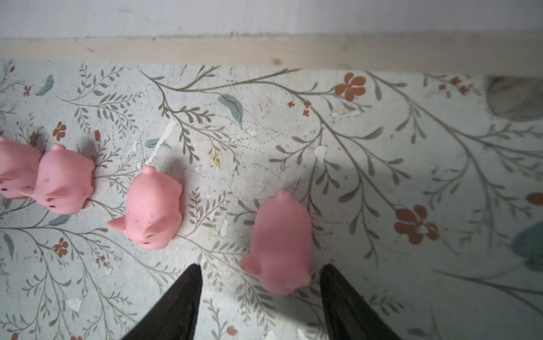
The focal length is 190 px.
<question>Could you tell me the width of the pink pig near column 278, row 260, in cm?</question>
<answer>3.0 cm</answer>
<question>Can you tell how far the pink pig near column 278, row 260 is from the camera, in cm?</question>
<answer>8.7 cm</answer>
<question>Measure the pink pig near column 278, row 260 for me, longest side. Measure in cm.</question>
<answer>4.3 cm</answer>
